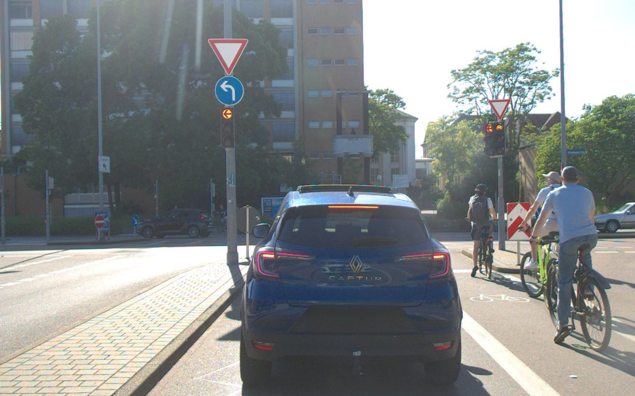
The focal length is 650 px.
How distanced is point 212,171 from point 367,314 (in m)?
49.4

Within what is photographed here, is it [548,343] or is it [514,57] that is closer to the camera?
[548,343]

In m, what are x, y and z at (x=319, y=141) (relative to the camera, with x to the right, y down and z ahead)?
(0.22, -6.52, 79.57)

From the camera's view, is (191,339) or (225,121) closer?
(191,339)

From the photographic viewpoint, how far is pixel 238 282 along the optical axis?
10.9m

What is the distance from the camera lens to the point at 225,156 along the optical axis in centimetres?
5251

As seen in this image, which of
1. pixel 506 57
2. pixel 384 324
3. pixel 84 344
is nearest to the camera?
pixel 384 324

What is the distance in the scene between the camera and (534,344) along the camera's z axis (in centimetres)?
682

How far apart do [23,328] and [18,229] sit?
43735 mm

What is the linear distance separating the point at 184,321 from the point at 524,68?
69.2m

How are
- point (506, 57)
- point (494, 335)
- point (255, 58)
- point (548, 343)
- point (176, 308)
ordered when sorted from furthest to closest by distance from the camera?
point (506, 57) → point (255, 58) → point (176, 308) → point (494, 335) → point (548, 343)

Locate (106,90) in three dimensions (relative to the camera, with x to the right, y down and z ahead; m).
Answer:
(-16.08, -7.89, 50.81)

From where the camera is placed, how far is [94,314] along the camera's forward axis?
344 inches

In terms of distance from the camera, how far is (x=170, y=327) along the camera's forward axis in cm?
713

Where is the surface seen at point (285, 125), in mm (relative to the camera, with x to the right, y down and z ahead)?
(-3942, -8441, 79769)

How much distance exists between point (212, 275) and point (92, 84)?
1666 inches

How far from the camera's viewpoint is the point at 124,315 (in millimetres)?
7854

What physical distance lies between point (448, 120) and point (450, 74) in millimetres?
6193

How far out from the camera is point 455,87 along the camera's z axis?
2674 inches

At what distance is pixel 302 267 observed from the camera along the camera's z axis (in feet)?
16.0

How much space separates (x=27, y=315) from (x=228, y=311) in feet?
8.93

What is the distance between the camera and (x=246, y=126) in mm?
54910

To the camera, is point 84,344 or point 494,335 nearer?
point 84,344
